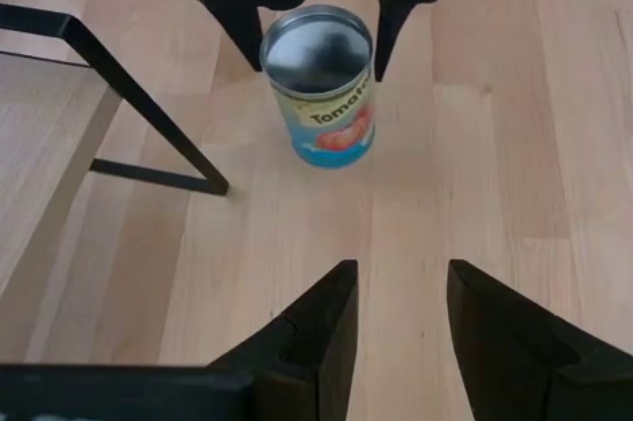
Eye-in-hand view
camera depth of the can: 26 centimetres
the can estimated length: 11 centimetres
the can real width: 6 centimetres
